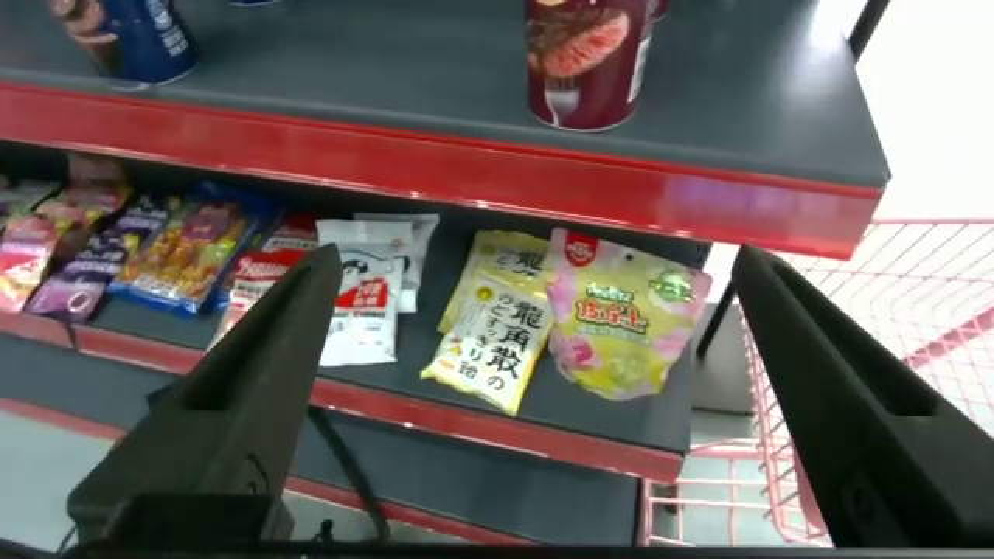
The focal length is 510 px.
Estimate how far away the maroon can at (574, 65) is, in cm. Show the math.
Physical span ≈ 5.9 cm
Endpoints: (528, 65), (643, 65)
Apparent span = 643 - 528 = 115 px
Depth = focal length · physical span / apparent span = 510 · 5.9 / 115 = 26.2 cm
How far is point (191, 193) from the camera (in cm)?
85.4
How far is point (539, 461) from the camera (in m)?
0.976
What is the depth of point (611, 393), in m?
0.624
